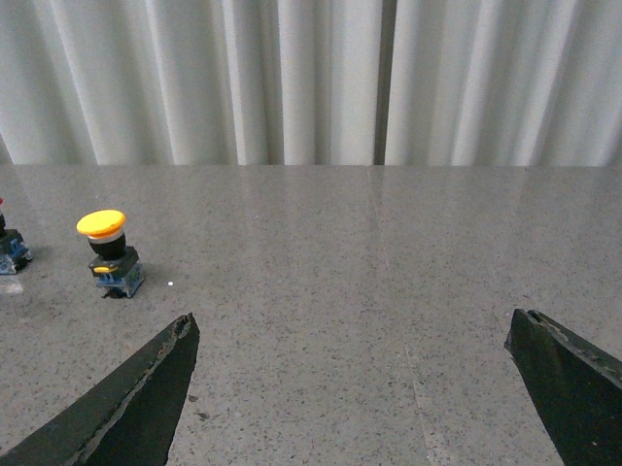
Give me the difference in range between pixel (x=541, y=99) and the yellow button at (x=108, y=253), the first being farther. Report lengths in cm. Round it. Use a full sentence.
From the camera, pixel (x=541, y=99) is more distant than the yellow button at (x=108, y=253) by 27 cm.
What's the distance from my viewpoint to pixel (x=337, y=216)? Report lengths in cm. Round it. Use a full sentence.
The distance from the camera to pixel (x=337, y=216) is 51 cm.
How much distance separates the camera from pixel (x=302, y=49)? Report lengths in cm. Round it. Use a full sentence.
From the lens, pixel (x=302, y=49) is about 60 cm away.
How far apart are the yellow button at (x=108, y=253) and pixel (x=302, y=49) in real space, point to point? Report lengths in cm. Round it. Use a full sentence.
Going straight from the yellow button at (x=108, y=253) to pixel (x=302, y=49) covers 44 cm.
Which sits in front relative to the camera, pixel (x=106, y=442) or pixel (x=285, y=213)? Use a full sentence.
Of pixel (x=106, y=442) and pixel (x=285, y=213), the lower depth value goes to pixel (x=106, y=442).
